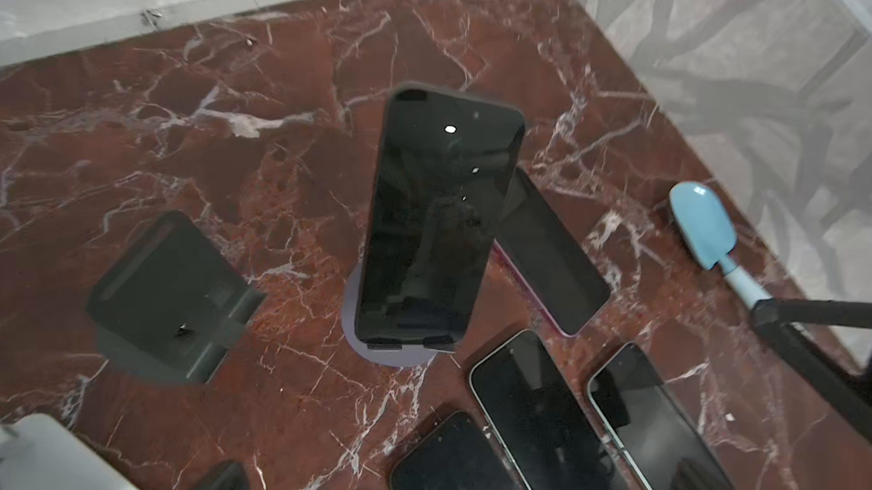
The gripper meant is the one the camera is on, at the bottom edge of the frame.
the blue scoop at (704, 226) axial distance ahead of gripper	34cm
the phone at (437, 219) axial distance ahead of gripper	15cm
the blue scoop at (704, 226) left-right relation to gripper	right
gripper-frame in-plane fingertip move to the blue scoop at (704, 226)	26cm right and 10cm down
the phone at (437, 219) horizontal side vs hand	left
